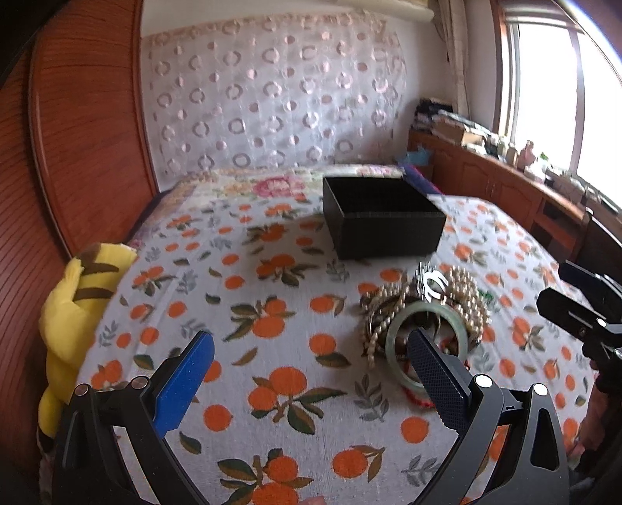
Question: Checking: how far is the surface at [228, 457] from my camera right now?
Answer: It's 11.0 centimeters away.

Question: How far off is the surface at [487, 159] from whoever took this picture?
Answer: The surface at [487, 159] sits about 113.7 centimeters away.

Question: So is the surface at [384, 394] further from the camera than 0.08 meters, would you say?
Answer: yes

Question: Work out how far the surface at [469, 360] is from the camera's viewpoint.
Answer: Approximately 15.9 centimeters.

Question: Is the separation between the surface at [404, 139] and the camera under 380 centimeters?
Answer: yes

